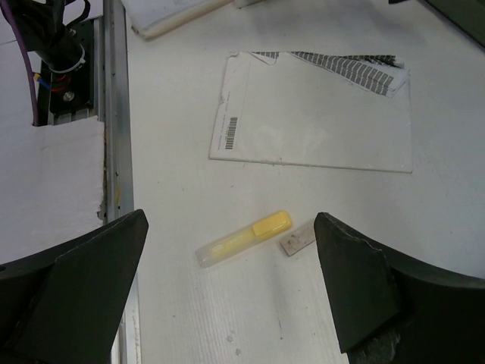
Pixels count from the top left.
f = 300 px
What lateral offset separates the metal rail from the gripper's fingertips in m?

0.197 meters to the left

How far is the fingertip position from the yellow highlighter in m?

0.201 meters

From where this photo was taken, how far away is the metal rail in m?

0.467 meters

